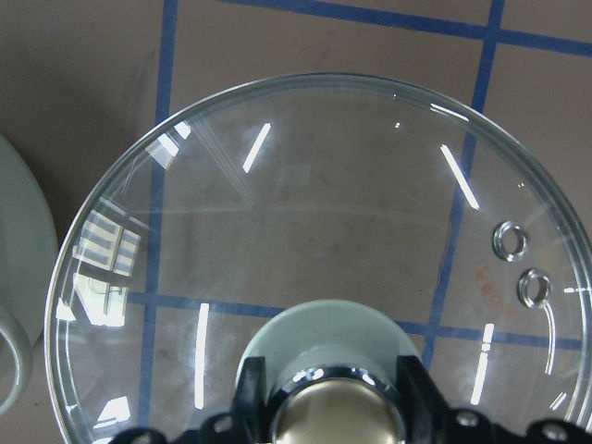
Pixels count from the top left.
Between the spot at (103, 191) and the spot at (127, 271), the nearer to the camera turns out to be the spot at (103, 191).
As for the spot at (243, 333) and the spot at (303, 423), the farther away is the spot at (243, 333).
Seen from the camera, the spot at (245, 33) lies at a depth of 12.2 inches.
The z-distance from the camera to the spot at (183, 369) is 11.9 inches.
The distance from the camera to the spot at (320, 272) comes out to 12.8 inches.
